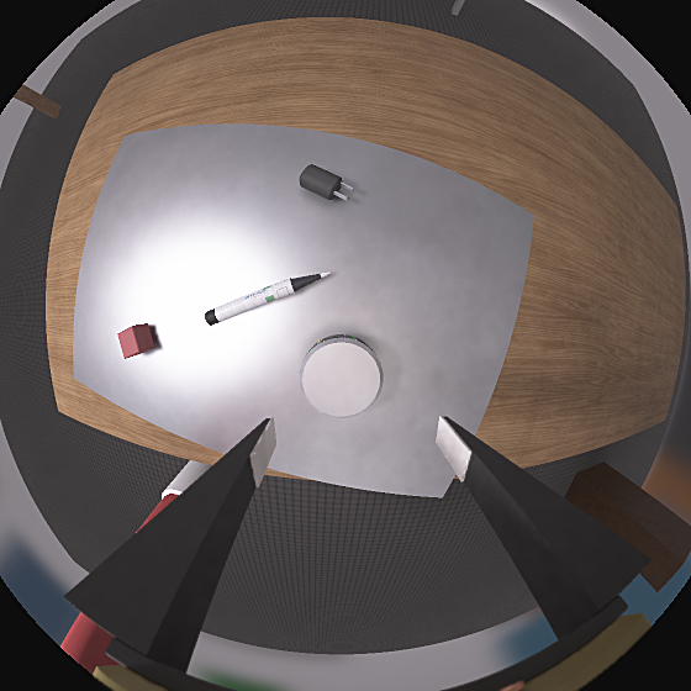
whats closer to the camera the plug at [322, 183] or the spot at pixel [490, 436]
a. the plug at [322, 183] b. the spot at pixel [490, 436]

a

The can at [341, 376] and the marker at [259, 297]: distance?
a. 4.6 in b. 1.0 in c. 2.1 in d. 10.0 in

a

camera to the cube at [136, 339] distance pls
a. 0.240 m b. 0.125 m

a

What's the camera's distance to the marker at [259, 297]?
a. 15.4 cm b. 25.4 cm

b

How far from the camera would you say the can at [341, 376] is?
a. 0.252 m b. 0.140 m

a

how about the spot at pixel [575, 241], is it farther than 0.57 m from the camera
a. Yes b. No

b

